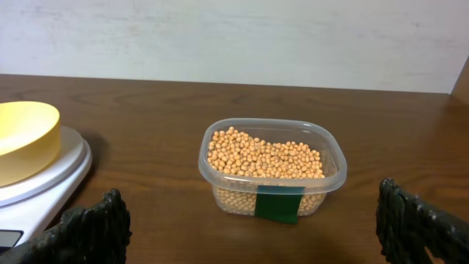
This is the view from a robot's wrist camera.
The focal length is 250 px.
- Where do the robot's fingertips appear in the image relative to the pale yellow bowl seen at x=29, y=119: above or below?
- In the image, the robot's fingertips are below the pale yellow bowl seen at x=29, y=119.
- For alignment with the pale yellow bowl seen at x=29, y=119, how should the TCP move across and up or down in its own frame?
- To line the gripper up with the pale yellow bowl seen at x=29, y=119 in its own frame, it should move 27.2 cm to the left and 5.4 cm down.
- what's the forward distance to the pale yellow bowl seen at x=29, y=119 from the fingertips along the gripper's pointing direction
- About 21.2 cm.
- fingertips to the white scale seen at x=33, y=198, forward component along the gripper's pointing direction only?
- Roughly 13.6 cm ahead of the tips.
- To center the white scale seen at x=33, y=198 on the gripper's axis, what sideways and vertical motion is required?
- Aligning the claw with the white scale seen at x=33, y=198 in the end effector's frame takes 22.8 cm to the left and 11.3 cm down.
